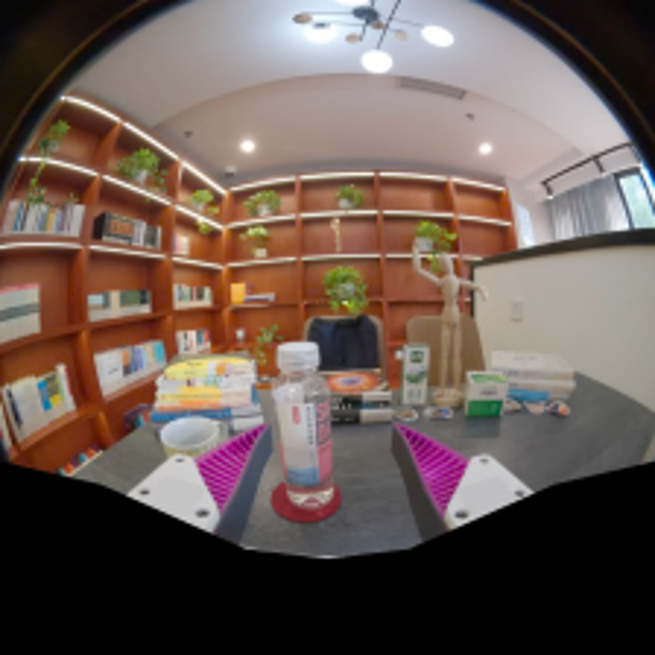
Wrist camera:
Query: Camera distance of the spot at pixel 349,214? Use m.
Result: 2.38
Query: Please tell me the depth of the spot at pixel 250,209 as seen from the camera. Use m.
Result: 2.44
Query: What distance is the spot at pixel 434,311 from the camera at? Use m.
Result: 2.50
Query: Camera-to-spot at pixel 428,308 range? Use m.
Result: 2.50
Query: Measure the spot at pixel 343,293 to the spot at pixel 349,214, straight line. Use m.
Result: 0.84
Query: Let me know the depth of the spot at pixel 299,413. Use m.
Result: 0.21
Query: What distance separates the spot at pixel 209,288 from the camera? Use m.
Result: 2.60
Query: How far is the spot at pixel 343,293 from where the picture was taken? Use m.
Result: 2.25
